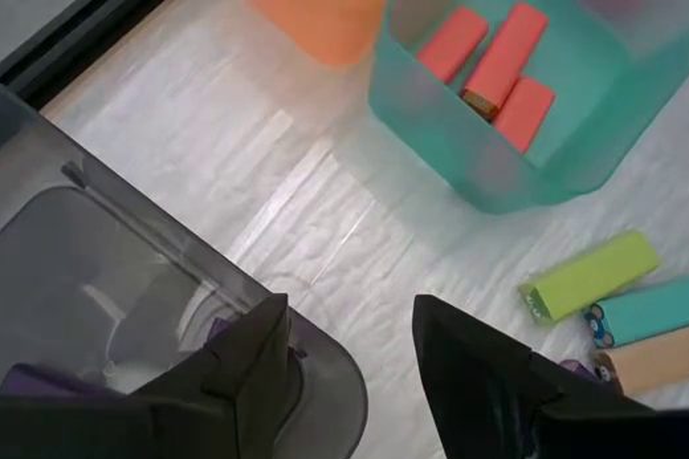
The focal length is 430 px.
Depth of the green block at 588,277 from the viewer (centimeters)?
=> It's 23.4 centimeters away.
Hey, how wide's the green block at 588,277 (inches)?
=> Maybe 1.0 inches.
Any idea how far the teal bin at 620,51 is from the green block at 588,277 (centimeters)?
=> Just about 16.8 centimeters.
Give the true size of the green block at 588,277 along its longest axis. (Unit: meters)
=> My estimate is 0.079 meters.
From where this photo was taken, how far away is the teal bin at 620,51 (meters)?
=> Depth: 0.286 meters.
